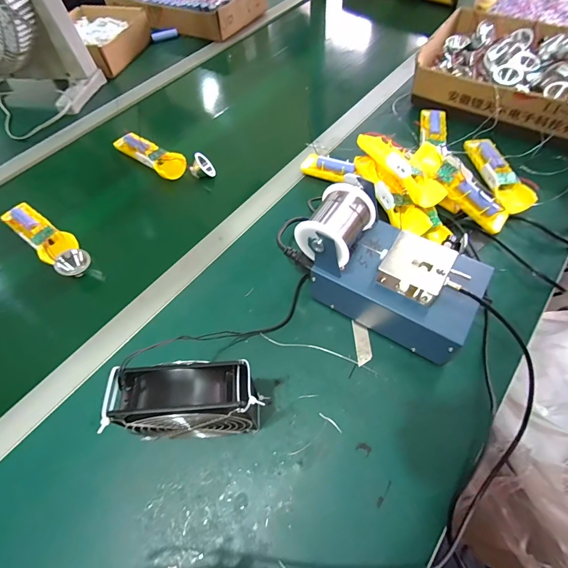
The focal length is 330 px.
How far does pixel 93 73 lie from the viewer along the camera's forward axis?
718 mm

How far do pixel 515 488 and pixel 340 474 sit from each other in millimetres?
628

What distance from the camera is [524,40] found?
2.030 ft

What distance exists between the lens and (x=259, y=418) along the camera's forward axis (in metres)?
0.37

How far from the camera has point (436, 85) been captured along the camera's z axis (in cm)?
60.3

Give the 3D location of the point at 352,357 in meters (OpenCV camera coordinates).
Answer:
(0.083, 0.089, 0.407)

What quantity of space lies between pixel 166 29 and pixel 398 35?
67.3 centimetres

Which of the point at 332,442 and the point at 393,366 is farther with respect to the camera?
the point at 393,366

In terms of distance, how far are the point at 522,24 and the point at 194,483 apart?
0.92 metres

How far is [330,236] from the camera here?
346 millimetres

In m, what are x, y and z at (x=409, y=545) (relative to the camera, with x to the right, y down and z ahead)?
(0.116, 0.241, 0.306)

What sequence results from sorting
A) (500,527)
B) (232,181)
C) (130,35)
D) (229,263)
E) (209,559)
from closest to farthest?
(209,559)
(229,263)
(500,527)
(130,35)
(232,181)

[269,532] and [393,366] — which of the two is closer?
[269,532]

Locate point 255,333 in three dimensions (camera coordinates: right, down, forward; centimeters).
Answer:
(-3.7, 6.4, 43.0)

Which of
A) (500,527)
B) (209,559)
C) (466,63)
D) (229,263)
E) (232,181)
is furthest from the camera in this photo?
(232,181)

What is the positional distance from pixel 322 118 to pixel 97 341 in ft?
3.67

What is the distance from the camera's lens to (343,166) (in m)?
0.54

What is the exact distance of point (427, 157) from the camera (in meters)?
0.50

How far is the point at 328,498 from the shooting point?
33.3 centimetres

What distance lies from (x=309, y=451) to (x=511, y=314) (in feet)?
0.99

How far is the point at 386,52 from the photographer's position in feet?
3.46

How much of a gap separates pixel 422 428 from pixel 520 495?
580 millimetres
